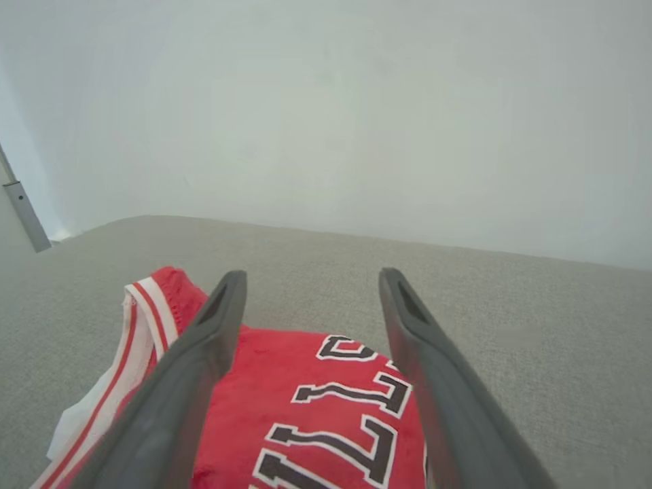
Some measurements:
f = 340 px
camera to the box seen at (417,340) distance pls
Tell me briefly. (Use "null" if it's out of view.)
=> null
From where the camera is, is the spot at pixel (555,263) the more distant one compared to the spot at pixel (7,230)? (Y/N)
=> N
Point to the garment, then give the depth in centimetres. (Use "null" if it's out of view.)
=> (324,401), 17.7 centimeters
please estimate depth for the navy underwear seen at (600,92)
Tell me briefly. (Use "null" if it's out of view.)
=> null
